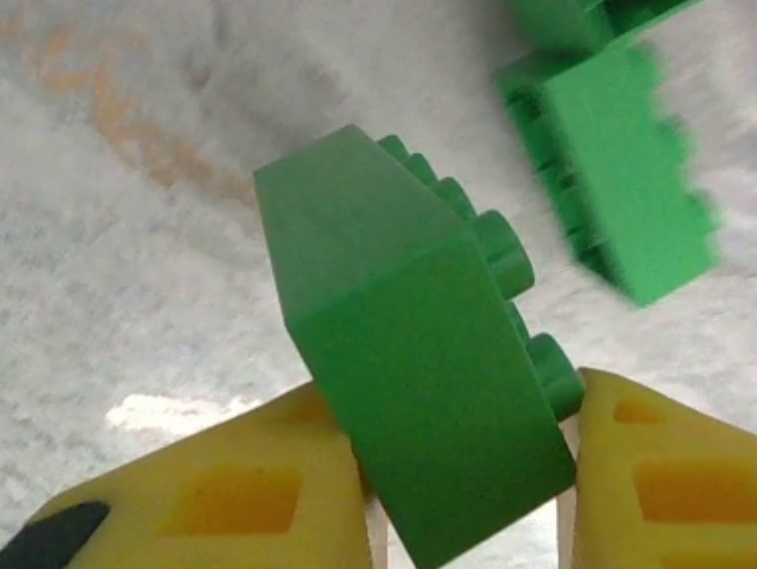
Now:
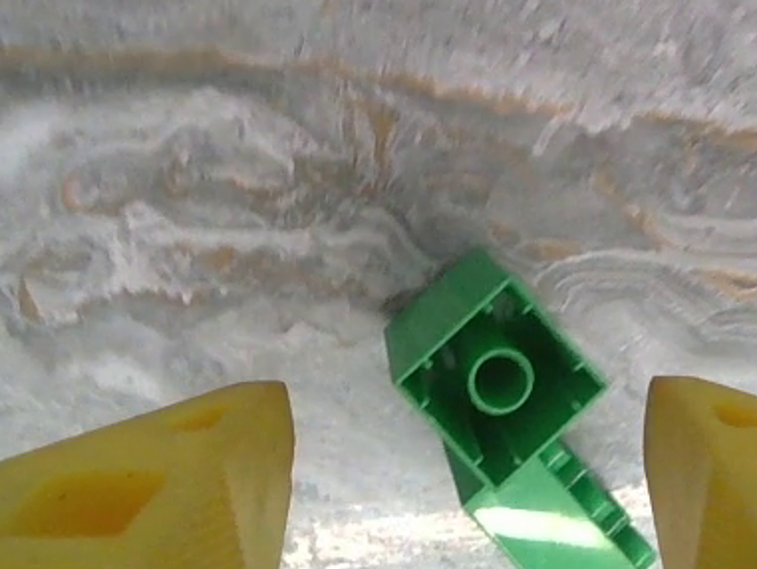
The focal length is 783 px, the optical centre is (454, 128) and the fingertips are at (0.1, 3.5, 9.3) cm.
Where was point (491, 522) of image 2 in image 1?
[566, 100]
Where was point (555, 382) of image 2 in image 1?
out of view
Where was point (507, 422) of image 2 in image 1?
out of view
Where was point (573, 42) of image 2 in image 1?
out of view
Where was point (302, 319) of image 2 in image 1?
out of view
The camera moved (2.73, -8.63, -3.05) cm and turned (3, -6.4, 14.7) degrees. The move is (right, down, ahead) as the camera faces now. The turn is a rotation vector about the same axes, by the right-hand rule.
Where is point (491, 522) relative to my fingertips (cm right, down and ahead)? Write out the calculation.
Match in image 1: (566, 100)
Lens distortion: small
With the camera's turn undone = (566, 100) rotated by (-3, 6.4, -14.7) degrees = (650, 101)
Shift in y = 101 - 522 = -421 px
Pixels from centre = 101 - 128 = -27 px
Depth = (focal length * move down - pixels from centre * move ahead) / shift = (783 * (-8.63) - (-27) * (-3.05)) / (-421) = (-6757.29 - 82.35) / (-421) = -6839.64 / (-421) = 16.2 cm
Right of the camera = (x - centre x) * depth / focal length = (491 - 454) * 16.2 / 783 = 0.8 cm
Down from the camera = (y - centre y) * depth / focal length = (522 - 128) * 16.2 / 783 = 8.2 cm
From the fingertips = (right, down, depth) - fingertips = (0.8, 8.2, 16.2) - (0.1, 3.5, 9.3) = (0.7, 4.7, 6.9) cm
If I closed now, would that point be between the fingertips? no
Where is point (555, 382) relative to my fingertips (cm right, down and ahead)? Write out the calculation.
Match in image 1: out of view, so can't triangulate
Depth: about 16.3 cm
Right of the camera = (x - centre x) * depth / focal length = (555 - 454) * 16.3 / 783 = 2.1 cm
Down from the camera = (y - centre y) * depth / focal length = (382 - 128) * 16.3 / 783 = 5.3 cm
From the fingertips = (right, down, depth) - fingertips = (2.1, 5.3, 16.3) - (0.1, 3.5, 9.3) = (2.0, 1.8, 7.0) cm
If I closed now, would that point be between the fingertips? no
